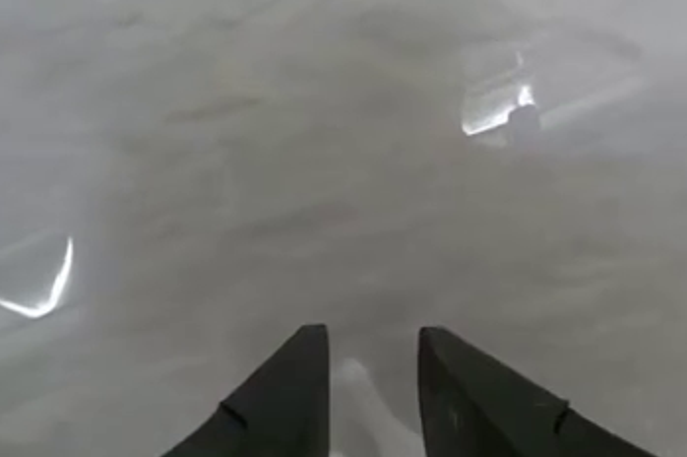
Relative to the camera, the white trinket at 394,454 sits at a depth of 120 mm.
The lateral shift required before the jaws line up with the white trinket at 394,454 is 5 mm right.
